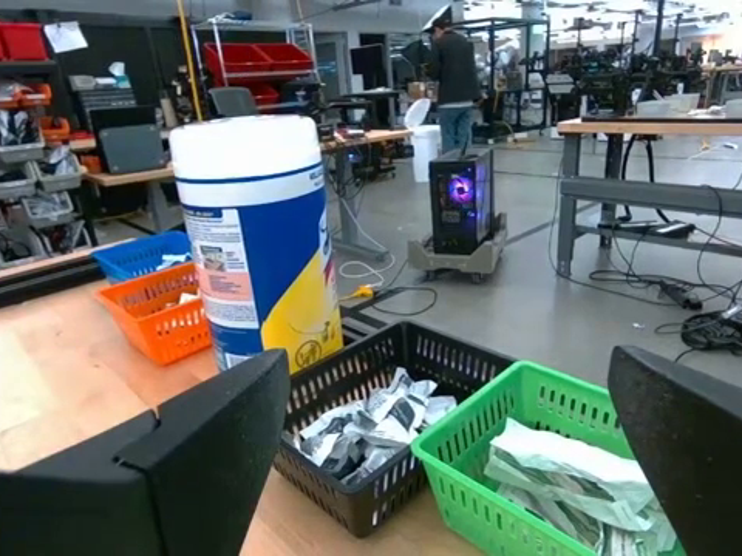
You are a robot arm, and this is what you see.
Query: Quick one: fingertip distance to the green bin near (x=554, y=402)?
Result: approximately 23.1 centimeters
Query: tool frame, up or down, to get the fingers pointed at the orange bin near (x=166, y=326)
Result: down
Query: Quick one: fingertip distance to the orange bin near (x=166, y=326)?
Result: approximately 39.9 centimeters
